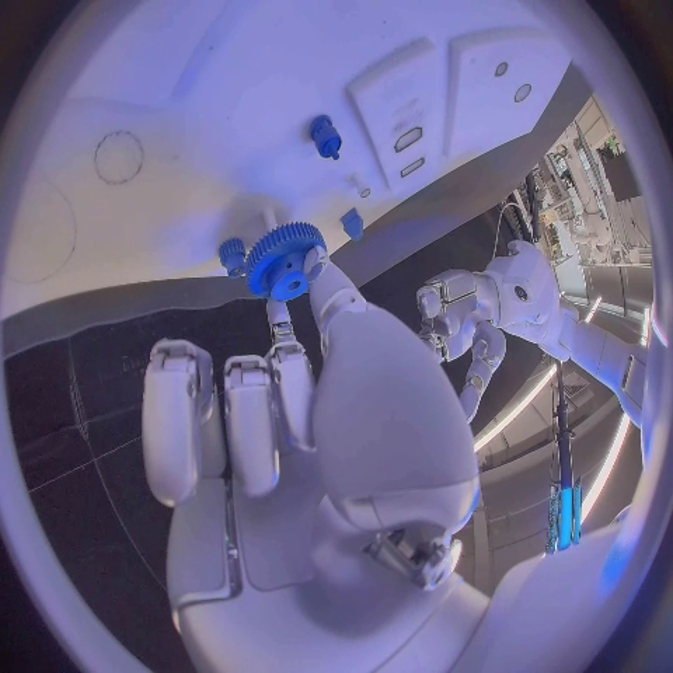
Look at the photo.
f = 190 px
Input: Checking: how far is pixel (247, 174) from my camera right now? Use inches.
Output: Approx. 3.5 in
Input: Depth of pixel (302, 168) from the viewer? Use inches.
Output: Approx. 4.2 in
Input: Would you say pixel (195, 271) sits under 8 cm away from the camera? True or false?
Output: False
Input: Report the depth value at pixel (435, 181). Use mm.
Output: Approx. 184 mm
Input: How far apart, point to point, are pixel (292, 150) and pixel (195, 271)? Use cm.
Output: Approx. 11.4 cm
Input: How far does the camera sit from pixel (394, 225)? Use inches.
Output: Approx. 10.9 in
